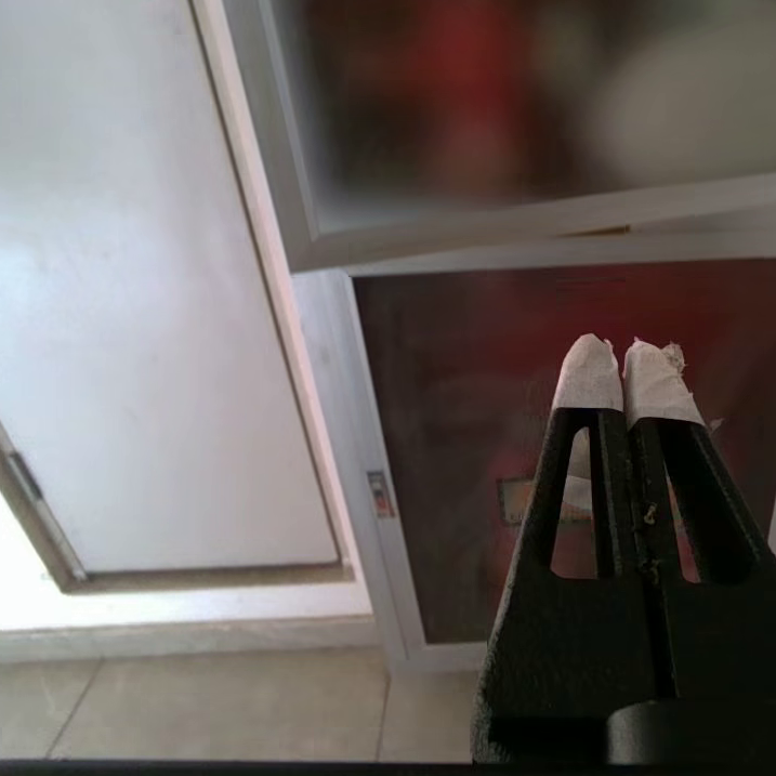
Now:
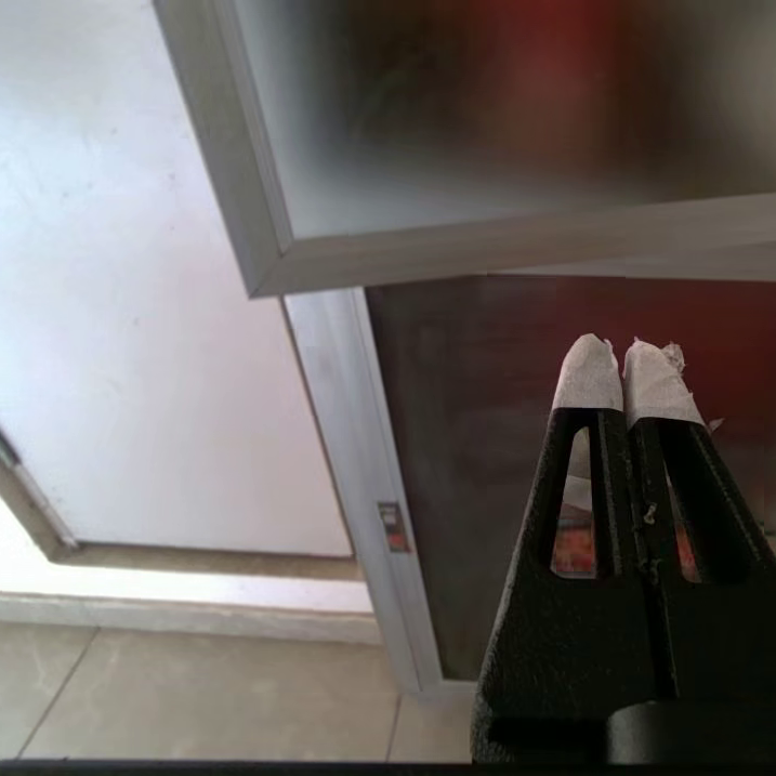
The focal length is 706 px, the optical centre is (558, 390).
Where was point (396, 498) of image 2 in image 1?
[381, 467]
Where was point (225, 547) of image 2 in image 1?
[224, 564]
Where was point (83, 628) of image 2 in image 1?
[89, 660]
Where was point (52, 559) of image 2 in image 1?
[64, 590]
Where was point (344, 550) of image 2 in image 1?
[332, 556]
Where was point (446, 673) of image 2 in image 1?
[429, 637]
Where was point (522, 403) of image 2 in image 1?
[475, 374]
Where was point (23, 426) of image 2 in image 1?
[46, 463]
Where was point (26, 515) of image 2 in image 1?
[43, 549]
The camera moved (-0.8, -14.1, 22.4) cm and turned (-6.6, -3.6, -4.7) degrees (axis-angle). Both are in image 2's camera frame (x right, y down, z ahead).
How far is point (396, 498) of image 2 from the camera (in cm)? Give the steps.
Same point in image 1: (381, 467)
Lens distortion: small
Without the rotation = (381, 467) rotated by (6.6, 3.6, 4.7) degrees = (426, 372)
Shift in y = 372 - 498 = -126 px
Pixels from centre = 372 - 390 = -18 px
Depth = (focal length × move down - pixels from centre × move ahead) / shift = (706 × (-14.1) - (-18) × 22.4) / (-126) = (-9954.6 - (-403.2)) / (-126) = -9551.4 / (-126) = 75.8 cm
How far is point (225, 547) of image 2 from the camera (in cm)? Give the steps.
Same point in image 1: (224, 564)
Lens distortion: small
Without the rotation = (224, 564) rotated by (6.6, 3.6, 4.7) degrees = (273, 452)
Shift in y = 452 - 547 = -95 px
Pixels from centre = 452 - 390 = 62 px
Depth = (focal length × move down - pixels from centre × move ahead) / shift = (706 × (-14.1) - 62 × 22.4) / (-95) = (-9954.6 - 1388.8) / (-95) = -11343.4 / (-95) = 119.4 cm
